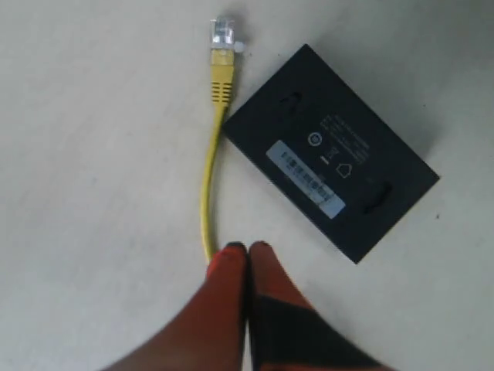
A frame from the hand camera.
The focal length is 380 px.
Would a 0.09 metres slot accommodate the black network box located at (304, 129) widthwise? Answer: yes
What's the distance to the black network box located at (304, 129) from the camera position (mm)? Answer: Maybe 165 millimetres.
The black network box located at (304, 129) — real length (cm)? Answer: 8.2 centimetres.
